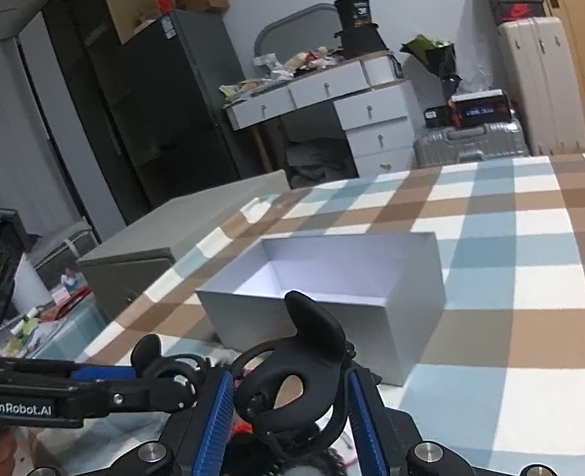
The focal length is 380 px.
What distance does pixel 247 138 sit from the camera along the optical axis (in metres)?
2.239

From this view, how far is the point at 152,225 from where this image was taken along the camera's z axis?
81.6 centimetres

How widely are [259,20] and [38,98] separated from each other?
6.904ft

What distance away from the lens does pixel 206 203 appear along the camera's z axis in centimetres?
80.1

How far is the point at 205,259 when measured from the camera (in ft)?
1.970

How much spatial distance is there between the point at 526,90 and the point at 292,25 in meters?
1.380

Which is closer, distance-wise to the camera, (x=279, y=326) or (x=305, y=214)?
(x=279, y=326)

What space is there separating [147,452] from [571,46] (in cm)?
236.5

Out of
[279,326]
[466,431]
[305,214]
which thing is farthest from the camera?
[305,214]

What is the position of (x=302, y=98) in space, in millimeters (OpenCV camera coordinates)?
(51, -702, 1828)

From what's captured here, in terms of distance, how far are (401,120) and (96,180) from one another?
95.51 inches

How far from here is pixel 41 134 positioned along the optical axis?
282.8 cm

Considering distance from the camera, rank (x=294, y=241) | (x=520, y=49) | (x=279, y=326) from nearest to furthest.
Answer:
1. (x=279, y=326)
2. (x=294, y=241)
3. (x=520, y=49)

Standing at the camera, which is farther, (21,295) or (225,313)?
(21,295)

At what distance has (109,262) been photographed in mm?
723

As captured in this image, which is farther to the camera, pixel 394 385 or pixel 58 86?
pixel 58 86

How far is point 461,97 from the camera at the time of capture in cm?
133.4

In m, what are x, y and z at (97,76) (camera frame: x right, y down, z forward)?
(-1.418, -1.225, 2.373)

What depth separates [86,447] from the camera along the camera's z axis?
25.8 centimetres

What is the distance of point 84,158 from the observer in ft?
9.148

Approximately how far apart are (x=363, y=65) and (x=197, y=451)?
1822mm

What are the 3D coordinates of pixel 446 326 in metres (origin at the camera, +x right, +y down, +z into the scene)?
(0.116, 0.064, 0.264)

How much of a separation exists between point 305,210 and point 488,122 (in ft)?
3.544
